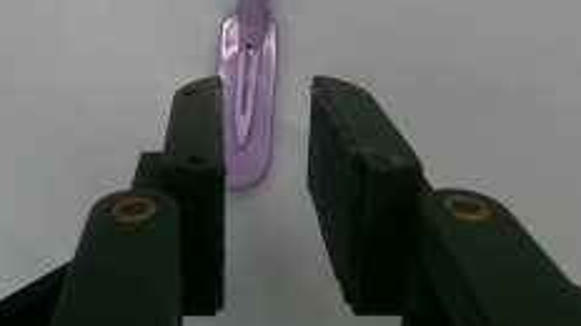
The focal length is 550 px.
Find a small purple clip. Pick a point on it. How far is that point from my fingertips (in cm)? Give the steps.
Where the fingertips would meet: at (267, 126), depth ~ 11.2 cm
Small purple clip: at (246, 53), depth ~ 13.9 cm
Ahead = object depth - fingertip depth = 13.9 - 11.2 = 2.7 cm
Right of the fingertips ~ -0.3 cm
Down from the fingertips ~ -1.7 cm
Total distance = sqrt(ahead**2 + right**2 + down**2) = sqrt(2.7**2 + (-0.3)**2 + (-1.7)**2) = 3.2 cm
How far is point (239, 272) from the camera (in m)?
0.130
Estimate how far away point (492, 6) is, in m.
0.135
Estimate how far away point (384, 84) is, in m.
0.135
